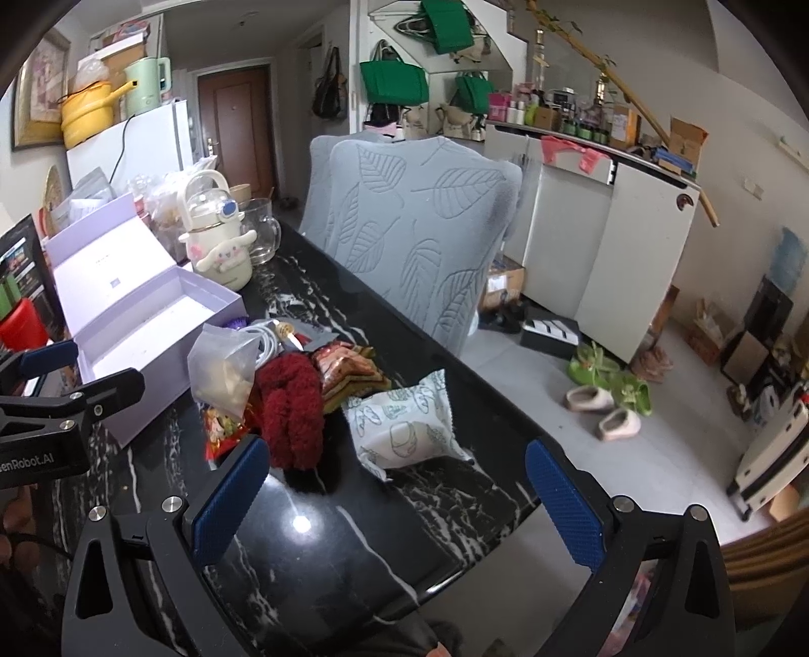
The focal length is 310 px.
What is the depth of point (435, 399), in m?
0.23
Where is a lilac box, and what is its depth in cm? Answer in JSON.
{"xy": [136, 311], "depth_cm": 36.3}
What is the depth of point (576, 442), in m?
1.03
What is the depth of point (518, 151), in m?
1.29
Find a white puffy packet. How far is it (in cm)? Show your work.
Pixel: (403, 427)
Opposite edges: (355, 446), (451, 416)
Size in the image = √((451 - 355)² + (446 - 416)²) = 101 px
Actual size ≈ 7.2 cm
Depth = focal length · actual size / size in the image = 310 · 7.2 / 101 = 22.1 cm
